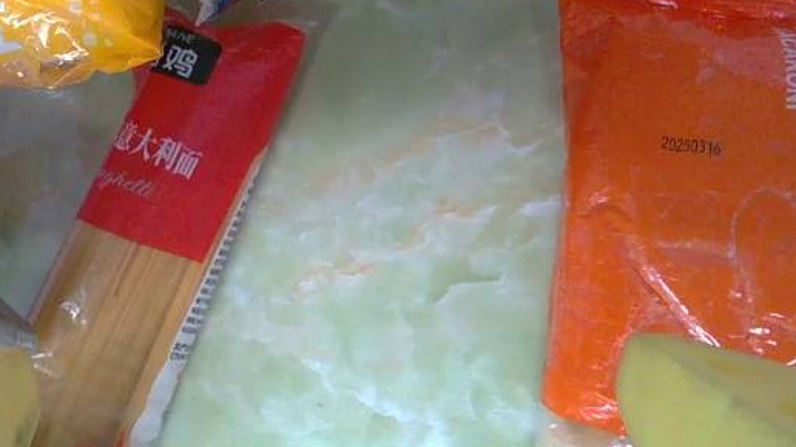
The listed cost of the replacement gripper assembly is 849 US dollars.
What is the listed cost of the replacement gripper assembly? The listed cost of the replacement gripper assembly is 849 US dollars.
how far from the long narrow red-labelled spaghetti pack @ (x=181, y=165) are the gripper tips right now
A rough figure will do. Estimated at 17cm.
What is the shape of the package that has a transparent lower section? The package is long, narrow and roughly rectangular.
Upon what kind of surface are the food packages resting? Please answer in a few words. A pale green, marble-patterned surface
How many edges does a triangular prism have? A triangular prism has nine edges.
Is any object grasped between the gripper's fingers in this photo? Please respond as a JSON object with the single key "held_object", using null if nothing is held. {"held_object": null}
